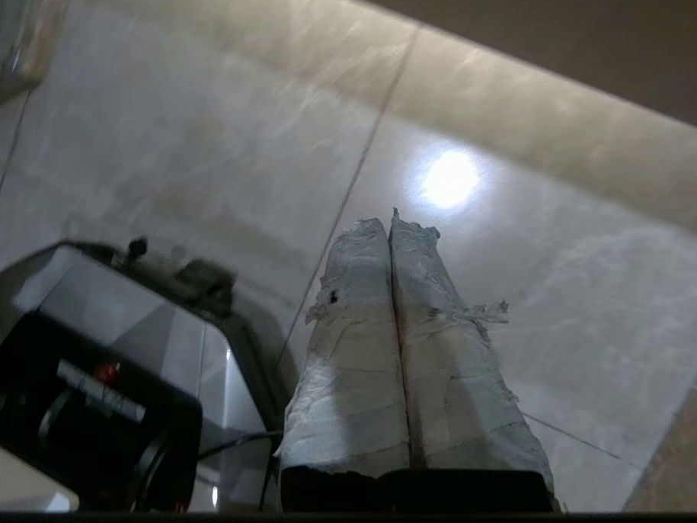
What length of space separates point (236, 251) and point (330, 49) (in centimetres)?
34.4

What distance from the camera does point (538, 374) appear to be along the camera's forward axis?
28.35 inches

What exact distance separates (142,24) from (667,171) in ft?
2.720

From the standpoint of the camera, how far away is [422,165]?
72.6 centimetres

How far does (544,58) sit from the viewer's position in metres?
0.469

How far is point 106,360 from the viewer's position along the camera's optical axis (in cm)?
57.7

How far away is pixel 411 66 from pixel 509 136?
17.5 centimetres

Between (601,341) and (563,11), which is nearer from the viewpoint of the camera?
(563,11)

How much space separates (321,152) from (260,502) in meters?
0.492

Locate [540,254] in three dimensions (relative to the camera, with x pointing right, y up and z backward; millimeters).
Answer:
(277, 10, -708)

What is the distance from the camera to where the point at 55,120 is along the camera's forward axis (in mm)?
827

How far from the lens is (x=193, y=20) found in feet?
2.543

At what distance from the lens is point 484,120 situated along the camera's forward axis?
27.82 inches

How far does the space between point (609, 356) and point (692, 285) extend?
14.9 cm

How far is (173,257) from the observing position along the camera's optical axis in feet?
2.655

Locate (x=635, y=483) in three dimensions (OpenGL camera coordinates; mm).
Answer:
(426, -330, -720)

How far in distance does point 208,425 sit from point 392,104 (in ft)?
1.669

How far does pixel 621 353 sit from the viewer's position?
70.1 centimetres

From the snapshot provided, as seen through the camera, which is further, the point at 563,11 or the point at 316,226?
the point at 316,226

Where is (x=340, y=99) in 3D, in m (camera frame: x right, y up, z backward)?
(-0.013, 0.245, -0.741)

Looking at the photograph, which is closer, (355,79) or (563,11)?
(563,11)
